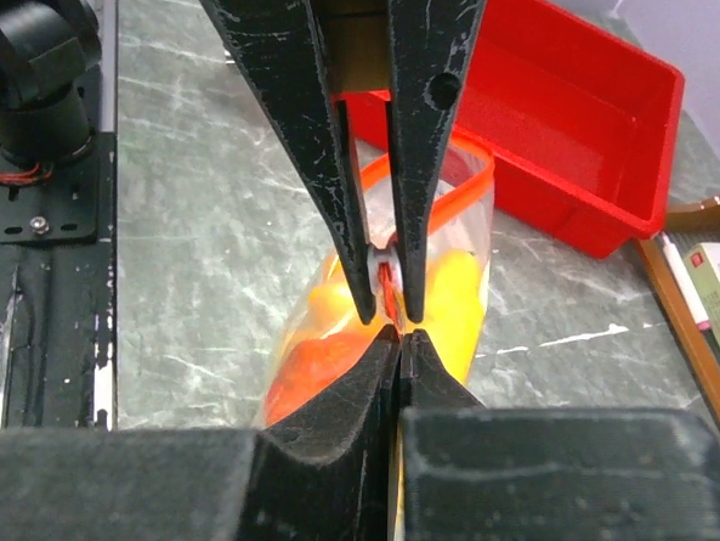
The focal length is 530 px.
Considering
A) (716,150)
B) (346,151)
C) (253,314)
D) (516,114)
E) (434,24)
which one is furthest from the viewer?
(716,150)

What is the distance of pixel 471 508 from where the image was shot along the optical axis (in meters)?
0.030

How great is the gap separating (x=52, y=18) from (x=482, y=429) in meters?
0.418

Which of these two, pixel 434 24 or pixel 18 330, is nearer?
pixel 434 24

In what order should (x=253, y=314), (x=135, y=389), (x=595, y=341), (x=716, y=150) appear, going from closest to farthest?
(x=135, y=389) < (x=253, y=314) < (x=595, y=341) < (x=716, y=150)

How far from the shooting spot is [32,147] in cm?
42.7

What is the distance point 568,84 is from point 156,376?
57.8cm

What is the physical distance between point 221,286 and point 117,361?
90 mm

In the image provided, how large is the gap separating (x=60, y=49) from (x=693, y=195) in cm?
64.1

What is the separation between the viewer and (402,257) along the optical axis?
153 millimetres

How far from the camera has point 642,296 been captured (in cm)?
49.7

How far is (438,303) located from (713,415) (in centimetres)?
40.0

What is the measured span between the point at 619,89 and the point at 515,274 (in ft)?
1.060

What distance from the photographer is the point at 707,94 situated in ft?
2.165

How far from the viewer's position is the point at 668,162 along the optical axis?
491 millimetres

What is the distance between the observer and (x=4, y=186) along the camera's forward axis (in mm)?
434

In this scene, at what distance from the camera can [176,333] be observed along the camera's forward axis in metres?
0.405

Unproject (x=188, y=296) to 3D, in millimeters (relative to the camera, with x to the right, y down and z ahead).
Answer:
(-129, 20, 422)

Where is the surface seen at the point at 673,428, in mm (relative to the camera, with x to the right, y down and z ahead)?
(20, 10, 32)

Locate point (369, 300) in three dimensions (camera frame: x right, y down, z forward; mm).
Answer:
(3, 9, 164)

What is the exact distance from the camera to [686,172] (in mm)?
613

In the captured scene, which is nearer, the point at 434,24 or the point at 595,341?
the point at 434,24
